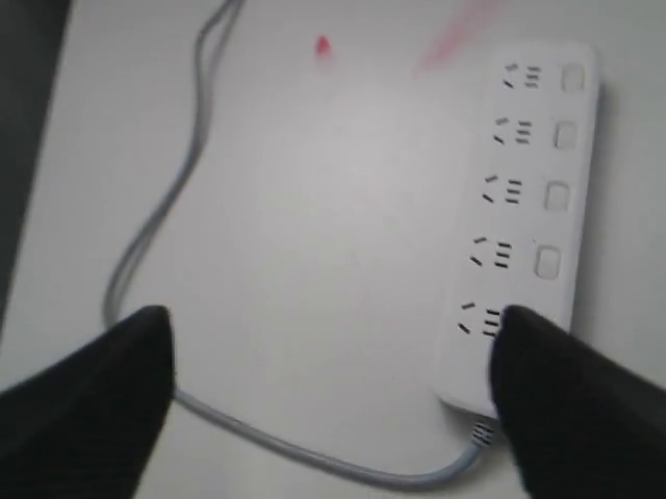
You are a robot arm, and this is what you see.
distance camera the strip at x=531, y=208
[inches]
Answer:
I'd say 12.5 in.
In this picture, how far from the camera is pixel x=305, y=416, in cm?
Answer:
34.2 cm from the camera.
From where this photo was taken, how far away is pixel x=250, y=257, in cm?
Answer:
The depth is 40.3 cm.
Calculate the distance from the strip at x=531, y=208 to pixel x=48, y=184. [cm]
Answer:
~44.4 cm
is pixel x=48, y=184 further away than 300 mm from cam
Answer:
yes
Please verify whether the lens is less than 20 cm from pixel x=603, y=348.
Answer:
no
